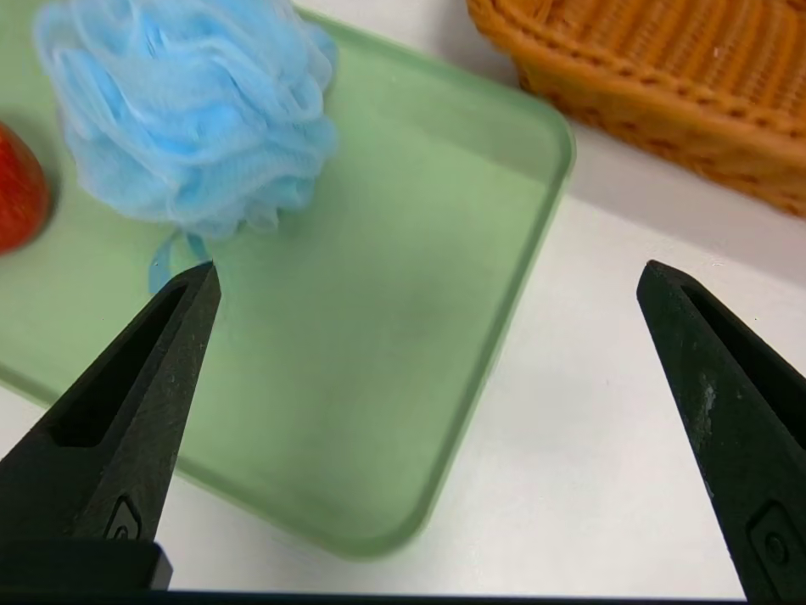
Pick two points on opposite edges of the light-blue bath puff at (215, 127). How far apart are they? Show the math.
Real size ~ 12.0 cm
Edge pixels: (62, 127), (333, 127)
Size in the image = 333 - 62 = 271 px
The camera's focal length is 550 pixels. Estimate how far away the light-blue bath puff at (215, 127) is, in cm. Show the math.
Depth = focal length * real size / size in the image = 550 * 12.0 / 271 = 24.4 cm
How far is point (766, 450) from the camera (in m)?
0.075
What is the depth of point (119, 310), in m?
0.298
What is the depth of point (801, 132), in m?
0.230
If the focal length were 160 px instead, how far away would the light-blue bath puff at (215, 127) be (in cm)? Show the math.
Depth = focal length * real size / size in the image = 160 * 12.0 / 271 = 7.1 cm
